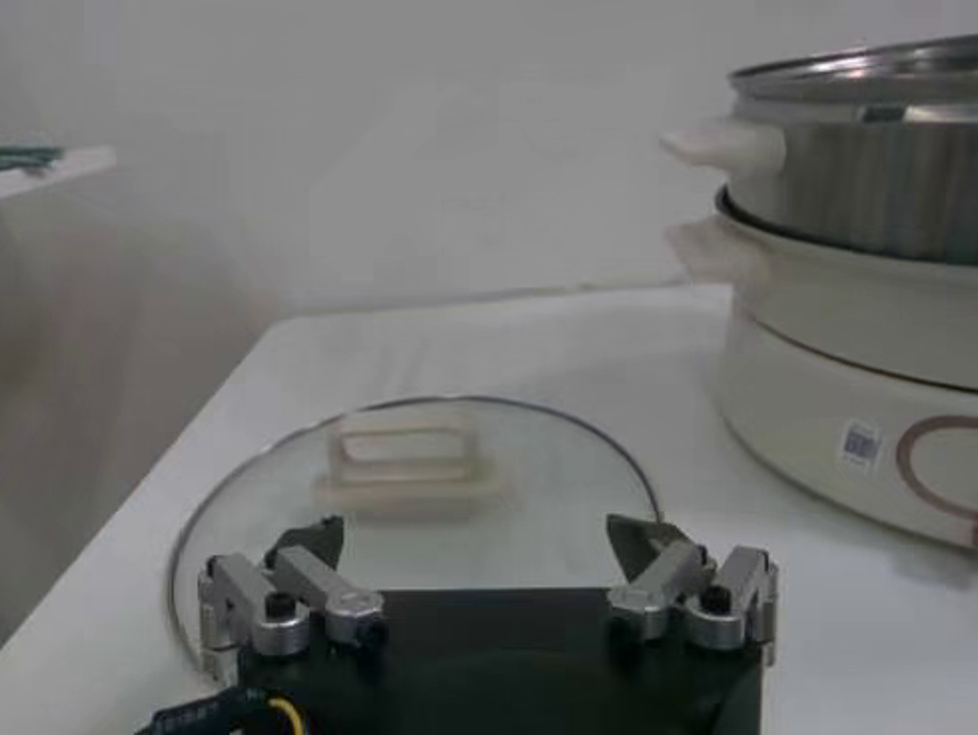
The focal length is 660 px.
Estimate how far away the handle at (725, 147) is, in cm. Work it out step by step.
True size: about 5.9 cm
Endpoints: (665, 147), (785, 147)
Size in pixels = 785 - 665 = 120 px
Depth = focal length * true size / size in pixels = 660 * 5.9 / 120 = 32.5 cm
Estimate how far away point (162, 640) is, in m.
0.334
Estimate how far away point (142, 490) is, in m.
0.469
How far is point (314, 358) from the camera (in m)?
0.651
